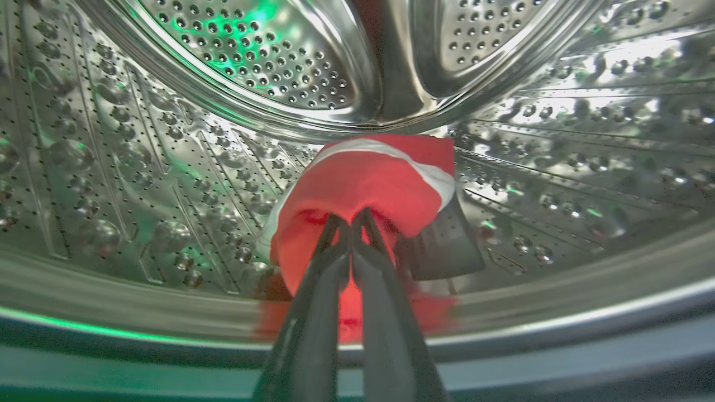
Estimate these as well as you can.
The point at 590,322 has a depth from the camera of 12.1 cm.
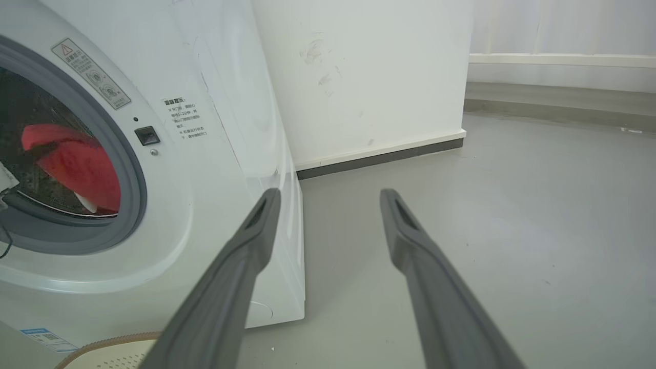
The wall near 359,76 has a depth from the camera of 86.2 cm.
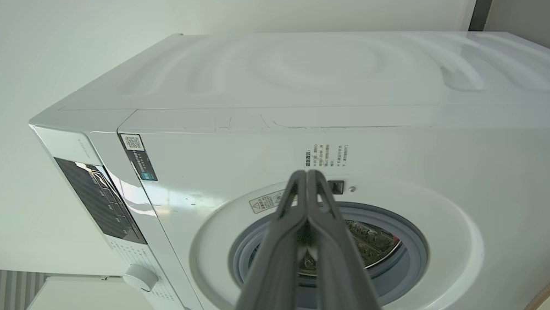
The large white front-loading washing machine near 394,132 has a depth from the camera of 27.8 cm.
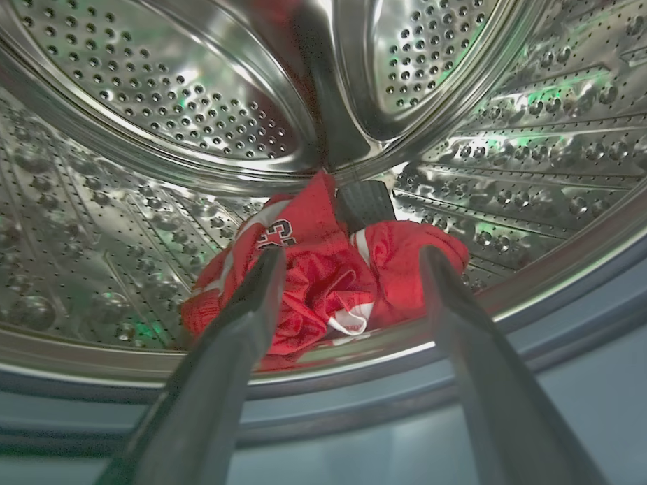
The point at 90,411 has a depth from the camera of 16.0 cm.
